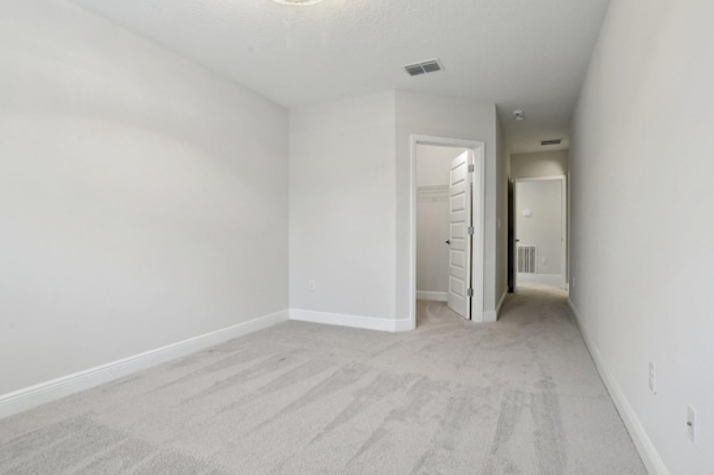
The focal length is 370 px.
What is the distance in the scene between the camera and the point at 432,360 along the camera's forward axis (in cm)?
294

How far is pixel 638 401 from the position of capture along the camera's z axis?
1776 mm

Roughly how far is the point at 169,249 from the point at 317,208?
1.73m

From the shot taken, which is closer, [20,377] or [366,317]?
[20,377]

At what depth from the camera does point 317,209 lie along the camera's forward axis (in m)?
4.23

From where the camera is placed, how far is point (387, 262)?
12.7 ft

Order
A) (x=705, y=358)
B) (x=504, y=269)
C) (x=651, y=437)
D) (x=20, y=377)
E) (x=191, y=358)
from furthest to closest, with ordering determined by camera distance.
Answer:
(x=504, y=269) → (x=191, y=358) → (x=20, y=377) → (x=651, y=437) → (x=705, y=358)

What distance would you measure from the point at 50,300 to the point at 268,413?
1491mm

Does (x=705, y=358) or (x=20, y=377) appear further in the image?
(x=20, y=377)

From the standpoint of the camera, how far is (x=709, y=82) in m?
1.12

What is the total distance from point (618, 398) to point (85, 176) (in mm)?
3491

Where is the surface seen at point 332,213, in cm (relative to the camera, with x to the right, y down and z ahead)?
(-28, -27, 416)

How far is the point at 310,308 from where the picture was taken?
429 centimetres

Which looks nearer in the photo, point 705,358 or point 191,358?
point 705,358

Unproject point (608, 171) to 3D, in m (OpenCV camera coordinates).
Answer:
(1.65, -0.43, 2.46)

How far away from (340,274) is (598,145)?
2.65m

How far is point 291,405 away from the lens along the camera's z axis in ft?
7.11

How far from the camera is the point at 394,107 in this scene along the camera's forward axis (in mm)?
3760

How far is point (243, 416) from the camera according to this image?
6.65 ft

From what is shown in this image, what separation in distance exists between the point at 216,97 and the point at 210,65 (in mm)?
263

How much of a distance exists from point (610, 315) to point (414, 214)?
1.95 m

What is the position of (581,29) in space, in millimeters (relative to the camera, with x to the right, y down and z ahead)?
(1606, -1494, 2668)

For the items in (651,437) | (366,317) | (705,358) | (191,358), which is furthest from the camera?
(366,317)
